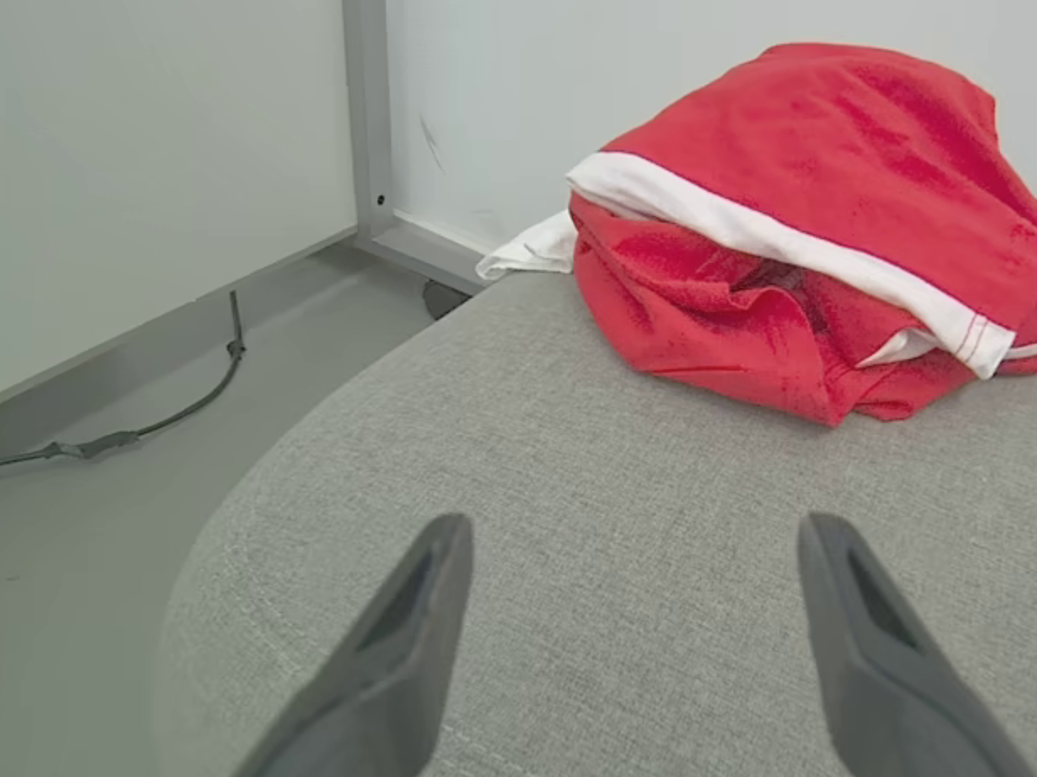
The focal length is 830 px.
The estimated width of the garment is 19.9 centimeters.
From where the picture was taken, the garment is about 32.8 centimeters away.
